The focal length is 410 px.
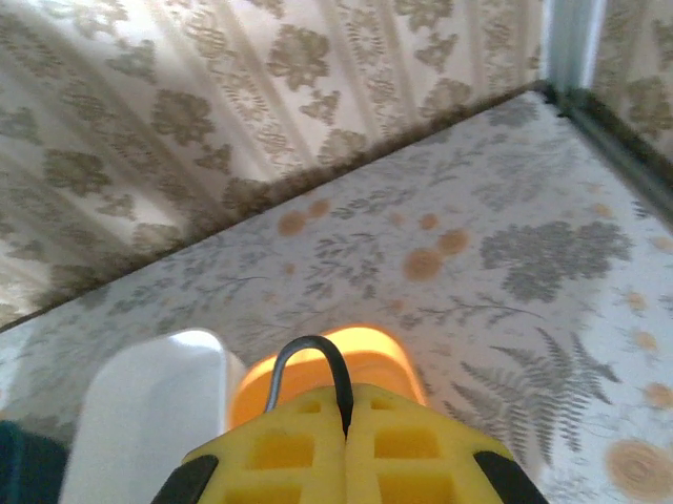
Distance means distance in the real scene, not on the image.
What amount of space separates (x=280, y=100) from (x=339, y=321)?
0.25m

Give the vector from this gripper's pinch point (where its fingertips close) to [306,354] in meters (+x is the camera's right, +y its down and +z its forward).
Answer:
(-0.030, 0.055, 0.270)

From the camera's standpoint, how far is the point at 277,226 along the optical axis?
53.0 centimetres

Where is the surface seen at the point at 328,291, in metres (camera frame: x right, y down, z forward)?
(-0.012, 0.044, 0.452)

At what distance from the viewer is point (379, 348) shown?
362mm

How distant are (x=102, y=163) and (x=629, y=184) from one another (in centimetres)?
55.6

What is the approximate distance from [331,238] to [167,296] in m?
0.23

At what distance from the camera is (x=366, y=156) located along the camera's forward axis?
54.6 centimetres

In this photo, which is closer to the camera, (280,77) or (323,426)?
(323,426)

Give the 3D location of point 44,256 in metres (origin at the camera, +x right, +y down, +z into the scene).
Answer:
(-0.393, 0.007, 0.541)

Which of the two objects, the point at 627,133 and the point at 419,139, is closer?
the point at 627,133

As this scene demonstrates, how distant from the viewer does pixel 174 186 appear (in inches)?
19.93

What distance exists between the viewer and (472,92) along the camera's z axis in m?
0.51

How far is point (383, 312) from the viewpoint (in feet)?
1.37

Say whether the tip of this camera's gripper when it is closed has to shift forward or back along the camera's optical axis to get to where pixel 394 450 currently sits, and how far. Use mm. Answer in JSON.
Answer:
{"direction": "back", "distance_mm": 22}

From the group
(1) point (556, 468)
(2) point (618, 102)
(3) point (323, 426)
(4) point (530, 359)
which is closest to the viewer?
(3) point (323, 426)

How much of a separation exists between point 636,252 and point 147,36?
484mm

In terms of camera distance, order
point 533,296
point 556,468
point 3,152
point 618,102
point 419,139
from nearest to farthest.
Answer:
point 556,468, point 533,296, point 3,152, point 618,102, point 419,139

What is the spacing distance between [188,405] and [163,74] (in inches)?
13.43

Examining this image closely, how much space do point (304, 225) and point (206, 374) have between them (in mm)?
207

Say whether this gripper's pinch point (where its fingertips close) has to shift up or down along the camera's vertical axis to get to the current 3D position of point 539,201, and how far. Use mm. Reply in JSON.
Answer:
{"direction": "up", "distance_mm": 88}

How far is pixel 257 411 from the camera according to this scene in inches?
14.62

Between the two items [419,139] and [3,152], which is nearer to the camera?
[3,152]

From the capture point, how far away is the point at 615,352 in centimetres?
32.9

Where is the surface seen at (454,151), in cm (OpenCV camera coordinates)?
(13.9, -12.1, 49.4)

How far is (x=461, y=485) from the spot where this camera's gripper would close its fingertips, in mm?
39

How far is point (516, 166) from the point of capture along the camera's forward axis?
45.3 centimetres
